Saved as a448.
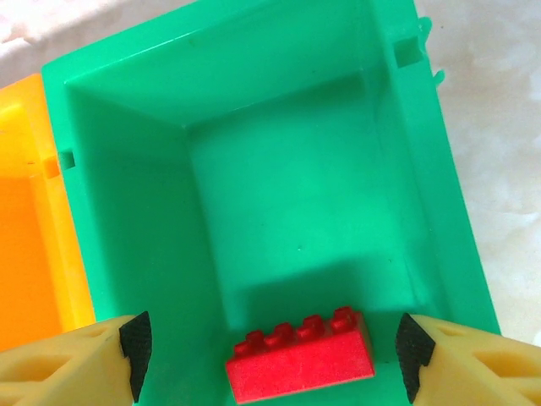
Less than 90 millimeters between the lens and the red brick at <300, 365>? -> no
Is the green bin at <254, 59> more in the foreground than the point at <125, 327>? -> no
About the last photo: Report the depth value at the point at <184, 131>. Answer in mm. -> 182 millimeters
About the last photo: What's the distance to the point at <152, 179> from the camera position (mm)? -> 146 millimeters
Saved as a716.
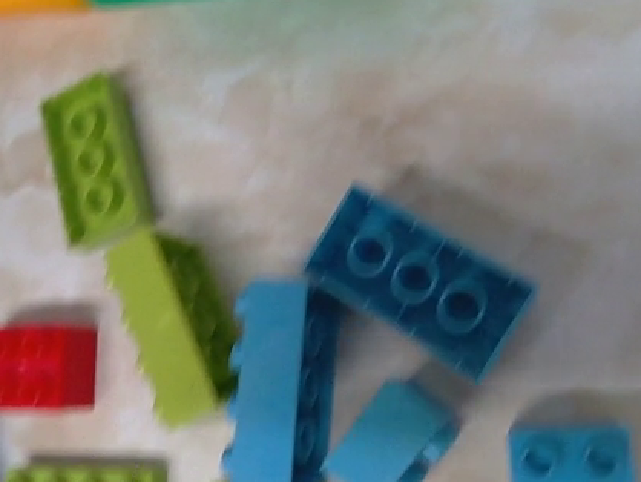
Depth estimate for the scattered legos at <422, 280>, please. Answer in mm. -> 177 millimeters
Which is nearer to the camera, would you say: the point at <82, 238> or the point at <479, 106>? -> the point at <479, 106>
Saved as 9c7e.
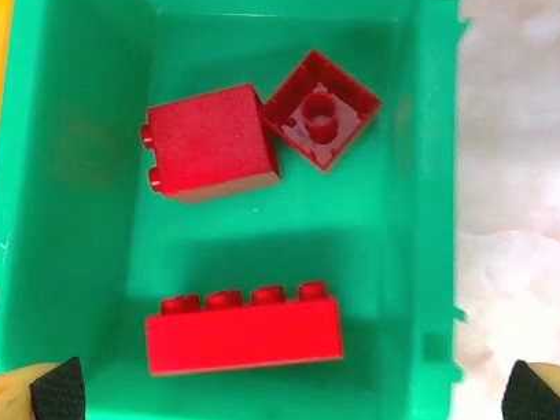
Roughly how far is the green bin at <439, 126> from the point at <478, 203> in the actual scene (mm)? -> 83 millimeters
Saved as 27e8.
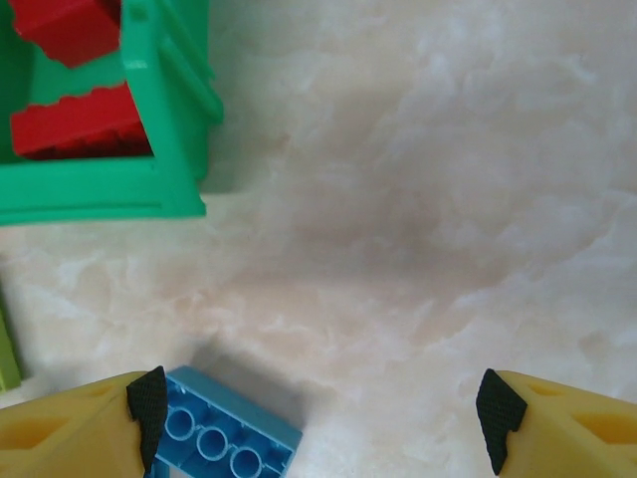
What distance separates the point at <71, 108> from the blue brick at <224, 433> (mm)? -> 154 millimeters
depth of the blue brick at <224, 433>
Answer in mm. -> 157 millimeters
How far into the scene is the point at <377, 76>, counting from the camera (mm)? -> 193 millimeters
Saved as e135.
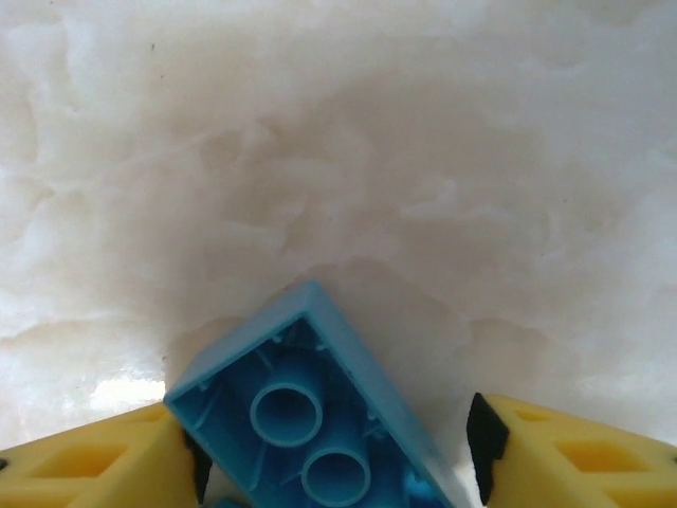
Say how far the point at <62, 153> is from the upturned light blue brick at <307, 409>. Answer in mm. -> 73 millimeters
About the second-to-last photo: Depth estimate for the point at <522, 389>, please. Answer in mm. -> 78 millimeters
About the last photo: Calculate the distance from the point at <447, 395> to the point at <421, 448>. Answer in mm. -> 22 millimeters
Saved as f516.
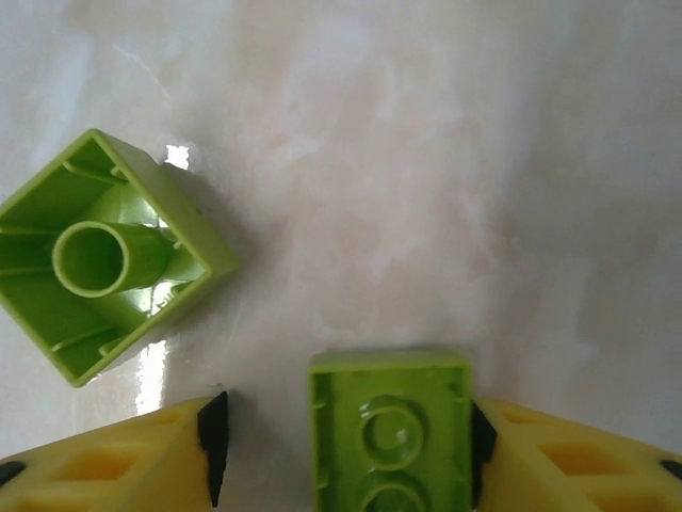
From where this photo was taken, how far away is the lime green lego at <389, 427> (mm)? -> 84 millimeters
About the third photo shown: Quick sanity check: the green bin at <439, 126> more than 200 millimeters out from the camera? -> no
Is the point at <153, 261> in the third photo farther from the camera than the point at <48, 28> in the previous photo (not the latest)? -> yes
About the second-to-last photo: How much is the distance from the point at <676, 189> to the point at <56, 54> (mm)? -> 131 millimeters
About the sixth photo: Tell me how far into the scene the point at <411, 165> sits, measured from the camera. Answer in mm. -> 92 millimeters
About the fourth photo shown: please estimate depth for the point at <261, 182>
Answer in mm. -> 193 millimeters
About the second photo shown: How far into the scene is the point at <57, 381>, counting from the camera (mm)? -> 217 millimeters
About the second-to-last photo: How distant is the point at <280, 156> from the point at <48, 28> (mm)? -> 52 millimeters
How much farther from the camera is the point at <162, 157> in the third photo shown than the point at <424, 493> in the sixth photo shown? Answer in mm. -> 102 millimeters
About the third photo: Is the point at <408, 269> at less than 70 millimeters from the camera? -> no
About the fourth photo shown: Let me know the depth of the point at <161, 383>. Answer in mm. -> 93 millimeters
